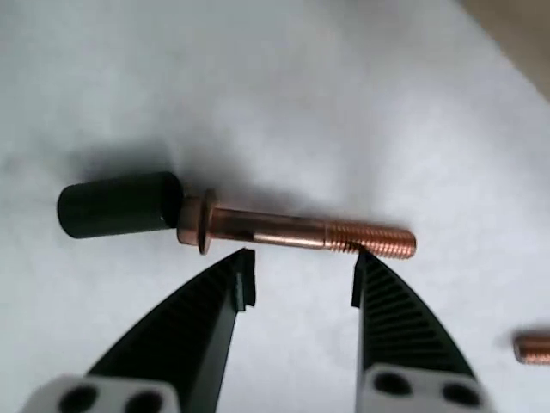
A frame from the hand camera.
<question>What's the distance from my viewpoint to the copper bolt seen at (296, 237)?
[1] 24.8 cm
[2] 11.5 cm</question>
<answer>[2] 11.5 cm</answer>
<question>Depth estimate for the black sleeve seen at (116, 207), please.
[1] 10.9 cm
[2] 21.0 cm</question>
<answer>[1] 10.9 cm</answer>
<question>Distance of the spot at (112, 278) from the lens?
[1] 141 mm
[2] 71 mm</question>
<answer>[1] 141 mm</answer>
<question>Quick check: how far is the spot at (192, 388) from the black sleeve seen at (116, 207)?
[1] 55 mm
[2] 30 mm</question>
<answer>[1] 55 mm</answer>
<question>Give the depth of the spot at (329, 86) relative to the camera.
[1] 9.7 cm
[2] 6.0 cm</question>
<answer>[1] 9.7 cm</answer>
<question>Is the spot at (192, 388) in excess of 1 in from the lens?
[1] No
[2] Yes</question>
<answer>[2] Yes</answer>
